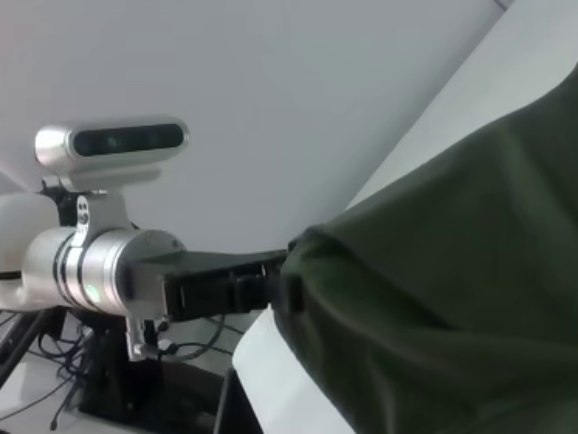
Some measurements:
Query: Could you estimate how far point (509,175) is from the camera?
Result: 47.4 cm
Query: What's the camera-distance offset of point (437,65) beyond point (422,315)?
Result: 49.3 cm
Query: need distance point (219,75) to point (250,47)
Result: 4.0 cm
Query: camera to point (219,75) distance pls
Result: 90.9 cm
Query: Depth to point (491,42), please.
Result: 89.7 cm
Query: Where along the depth axis is point (374,25), counting from the camera?
Result: 92.4 cm
Query: Along the viewing direction, how far away is point (250,47)?
Result: 90.9 cm
